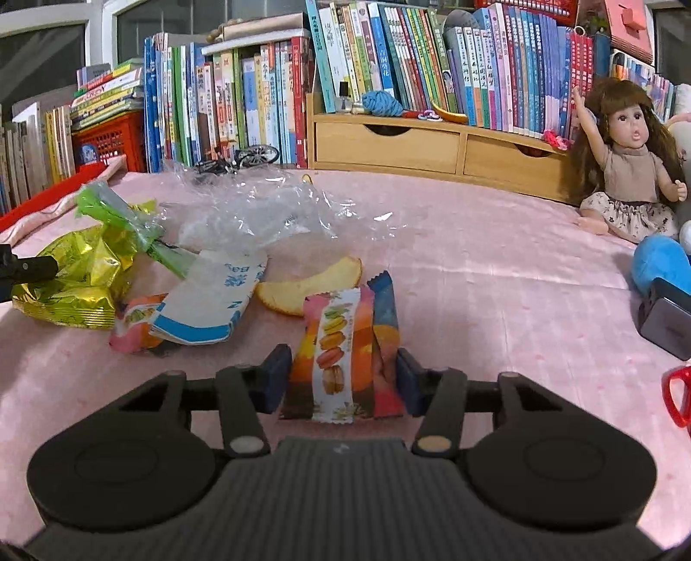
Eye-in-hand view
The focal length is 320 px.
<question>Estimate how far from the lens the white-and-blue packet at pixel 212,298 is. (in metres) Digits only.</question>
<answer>0.196</answer>
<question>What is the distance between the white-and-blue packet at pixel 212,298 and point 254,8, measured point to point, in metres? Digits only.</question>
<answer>0.850</answer>
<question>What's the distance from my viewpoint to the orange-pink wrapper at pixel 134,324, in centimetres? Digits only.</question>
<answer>17.0</answer>
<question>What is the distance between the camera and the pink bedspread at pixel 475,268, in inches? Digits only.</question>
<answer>10.0</answer>
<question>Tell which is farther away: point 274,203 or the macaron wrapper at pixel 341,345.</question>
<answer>point 274,203</answer>
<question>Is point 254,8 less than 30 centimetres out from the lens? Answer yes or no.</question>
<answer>no</answer>
